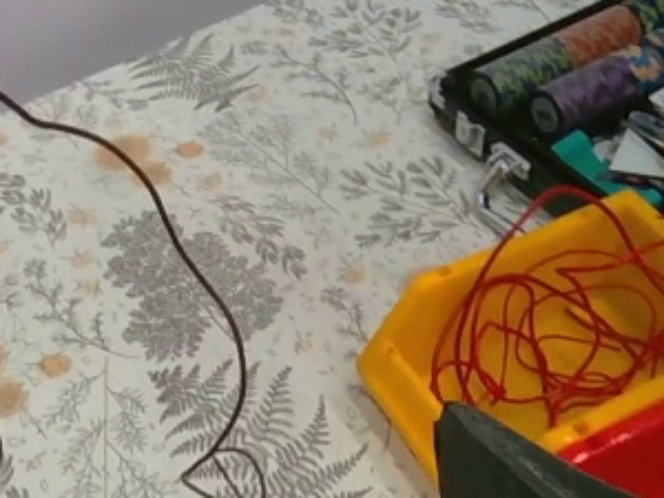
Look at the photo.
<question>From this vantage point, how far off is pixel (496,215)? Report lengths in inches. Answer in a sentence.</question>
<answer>The depth of pixel (496,215) is 24.3 inches.</answer>
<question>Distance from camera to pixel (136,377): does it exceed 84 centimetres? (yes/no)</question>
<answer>no</answer>
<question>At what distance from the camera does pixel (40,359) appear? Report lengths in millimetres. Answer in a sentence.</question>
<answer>From the viewpoint of this photo, pixel (40,359) is 547 millimetres away.</answer>
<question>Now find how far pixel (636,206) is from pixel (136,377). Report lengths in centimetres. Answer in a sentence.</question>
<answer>Pixel (136,377) and pixel (636,206) sit about 30.8 centimetres from each other.</answer>
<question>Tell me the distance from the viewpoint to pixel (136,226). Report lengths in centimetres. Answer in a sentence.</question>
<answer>Pixel (136,226) lies at roughly 63.1 centimetres from the camera.</answer>
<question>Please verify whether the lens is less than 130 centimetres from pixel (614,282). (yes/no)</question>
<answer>yes</answer>
